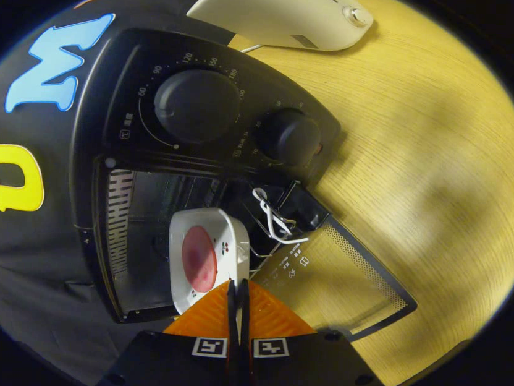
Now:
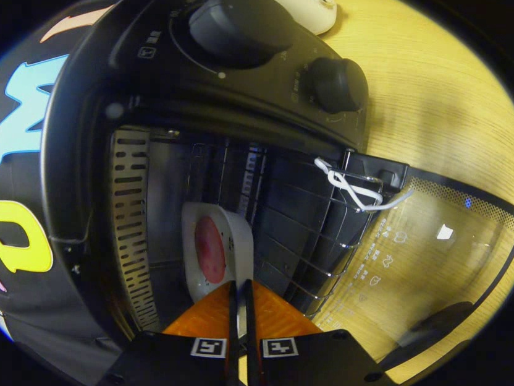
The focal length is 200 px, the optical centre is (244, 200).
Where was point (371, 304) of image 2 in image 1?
[285, 299]
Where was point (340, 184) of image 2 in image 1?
[267, 215]
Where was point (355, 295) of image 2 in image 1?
[276, 287]
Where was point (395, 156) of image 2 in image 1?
[339, 193]
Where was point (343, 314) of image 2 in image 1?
hidden
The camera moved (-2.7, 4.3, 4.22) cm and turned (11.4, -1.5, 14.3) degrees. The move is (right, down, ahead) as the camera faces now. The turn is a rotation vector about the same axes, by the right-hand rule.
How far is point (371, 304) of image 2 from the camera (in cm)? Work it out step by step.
Same point in image 1: (285, 299)
Lens distortion: too large to triangulate
Estimated depth ≈ 12.6 cm
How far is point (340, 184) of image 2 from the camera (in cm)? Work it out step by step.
Same point in image 1: (267, 215)
Lens distortion: too large to triangulate
Estimated depth ≈ 9.9 cm
